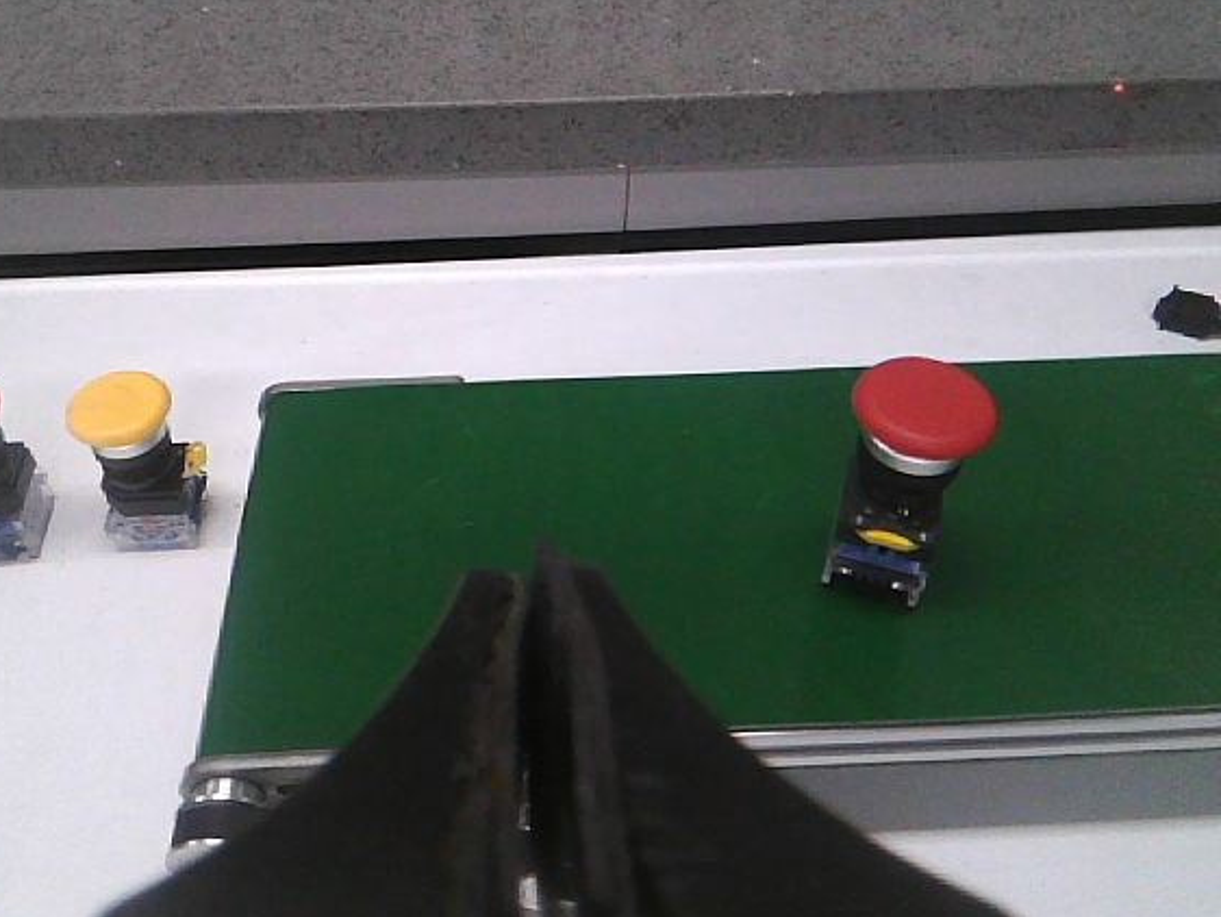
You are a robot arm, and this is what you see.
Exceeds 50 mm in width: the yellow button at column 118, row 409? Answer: no
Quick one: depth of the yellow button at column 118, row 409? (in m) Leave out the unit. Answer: 0.401
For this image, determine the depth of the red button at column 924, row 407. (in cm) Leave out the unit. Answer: 31.1
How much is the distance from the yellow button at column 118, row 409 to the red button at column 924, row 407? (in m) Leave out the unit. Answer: 0.282
